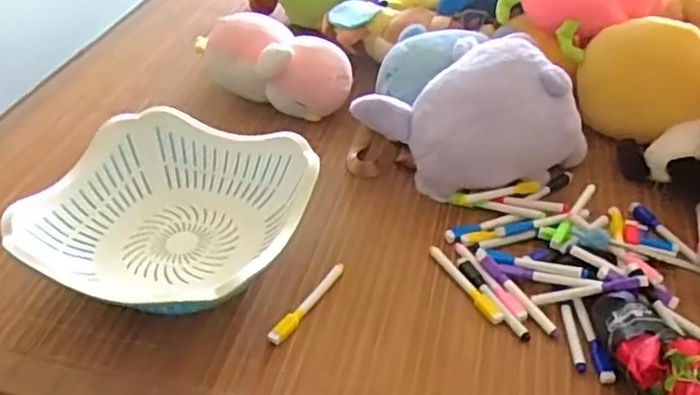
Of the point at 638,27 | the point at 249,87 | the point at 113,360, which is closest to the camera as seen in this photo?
the point at 113,360

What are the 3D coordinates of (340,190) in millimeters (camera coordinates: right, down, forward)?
(-12, -9, 800)

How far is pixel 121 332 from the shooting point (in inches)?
25.19

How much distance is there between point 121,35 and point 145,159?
1.484ft

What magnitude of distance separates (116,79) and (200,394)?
2.060 ft

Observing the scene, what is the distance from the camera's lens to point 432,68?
0.836 m

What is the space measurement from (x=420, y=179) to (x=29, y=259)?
1.408 ft

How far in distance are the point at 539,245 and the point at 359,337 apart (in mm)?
226

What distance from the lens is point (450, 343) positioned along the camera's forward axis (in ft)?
2.016

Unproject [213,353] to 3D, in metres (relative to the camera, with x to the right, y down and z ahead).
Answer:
(-0.127, 0.146, 0.612)

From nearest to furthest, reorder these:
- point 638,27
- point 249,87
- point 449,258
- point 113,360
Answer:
point 113,360 → point 449,258 → point 638,27 → point 249,87

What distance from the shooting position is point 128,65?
41.82 inches

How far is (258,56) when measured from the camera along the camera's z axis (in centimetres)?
90.0

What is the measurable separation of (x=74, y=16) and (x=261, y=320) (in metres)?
1.542

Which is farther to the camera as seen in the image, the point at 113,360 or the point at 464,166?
the point at 464,166

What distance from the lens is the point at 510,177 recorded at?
753mm

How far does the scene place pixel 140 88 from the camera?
3.387 feet

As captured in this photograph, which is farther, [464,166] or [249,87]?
[249,87]

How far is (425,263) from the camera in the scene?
0.692 m

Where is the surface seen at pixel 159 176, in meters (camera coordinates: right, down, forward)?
(-0.222, -0.024, 0.763)

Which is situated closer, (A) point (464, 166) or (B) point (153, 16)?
(A) point (464, 166)

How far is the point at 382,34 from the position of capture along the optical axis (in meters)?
0.973

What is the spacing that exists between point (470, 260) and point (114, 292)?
13.96 inches
